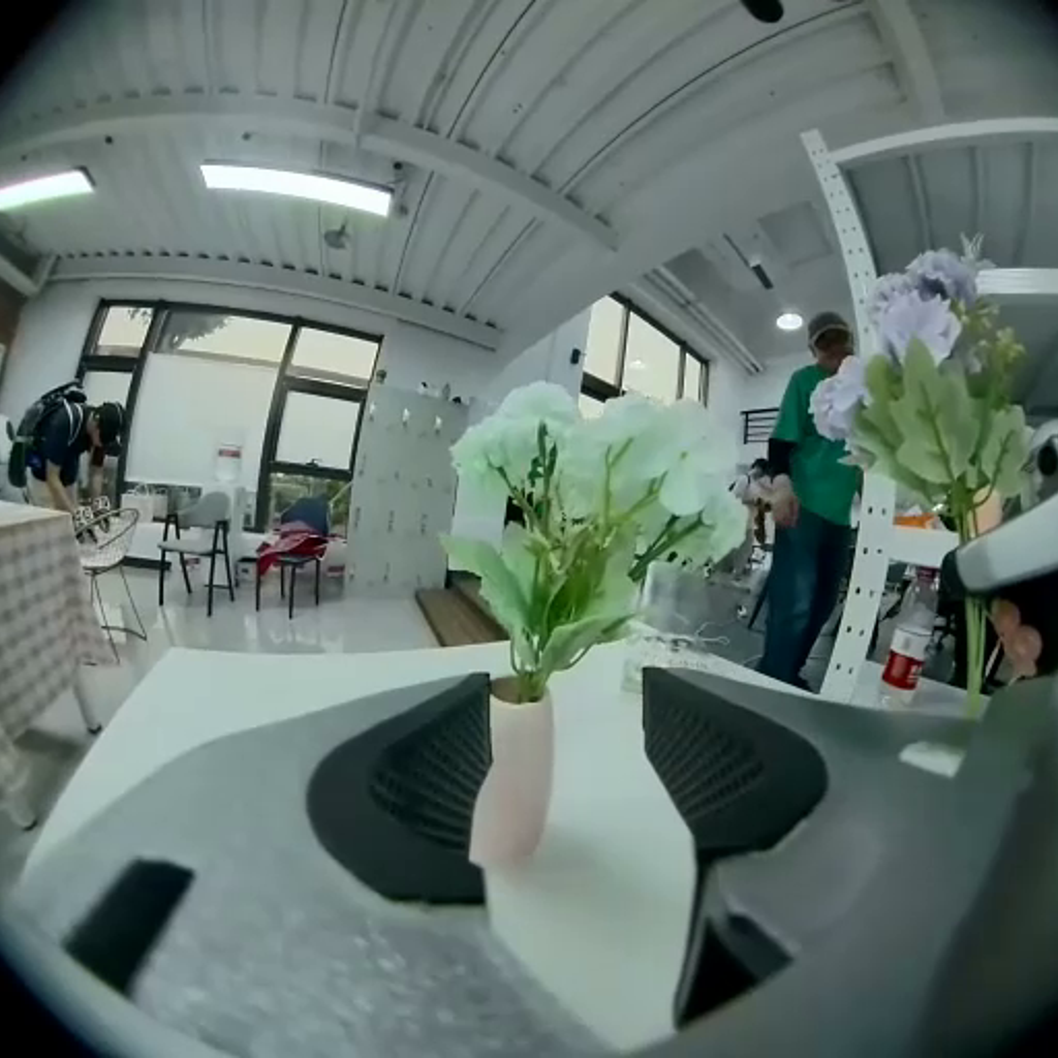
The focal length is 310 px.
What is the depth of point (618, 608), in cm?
14.8
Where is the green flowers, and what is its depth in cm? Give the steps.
Position in the image: (585, 486)
Opposite edges: (482, 578), (703, 411)
Size in pixels = √((703 − 482)² + (578 − 411)²) = 277 px
Real size ≈ 12.0 cm
Distance from the camera = focal length × real size ÷ size in pixels = 310 × 12.0 ÷ 277 = 13.4 cm
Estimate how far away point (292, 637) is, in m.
1.475
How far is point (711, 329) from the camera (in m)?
4.846
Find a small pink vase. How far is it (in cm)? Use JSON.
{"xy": [511, 778], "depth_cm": 14.1}
